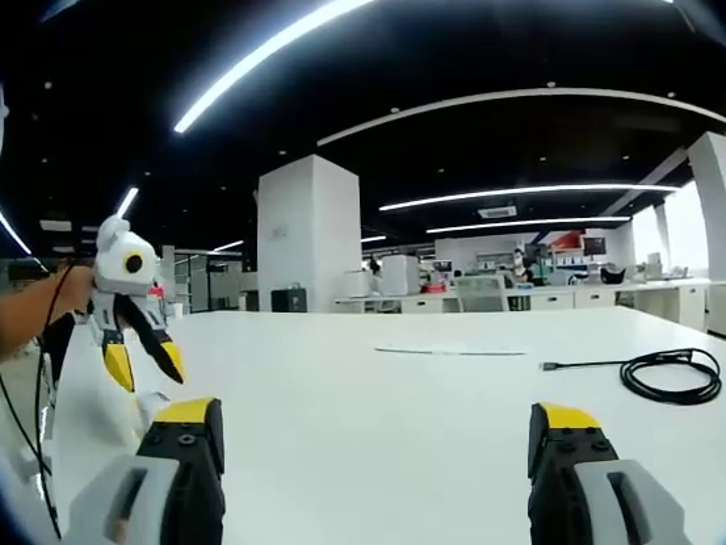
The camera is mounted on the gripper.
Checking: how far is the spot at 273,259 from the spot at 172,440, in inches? It's about 141.3 in.
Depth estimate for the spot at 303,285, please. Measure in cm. Looks like 321.5 cm.
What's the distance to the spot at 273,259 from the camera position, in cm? It's about 347.4 cm away.
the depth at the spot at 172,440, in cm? The camera is 6.3 cm from the spot at 172,440.
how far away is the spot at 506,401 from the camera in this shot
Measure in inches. Looks like 9.6 in.
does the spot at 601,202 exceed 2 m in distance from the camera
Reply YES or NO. YES.
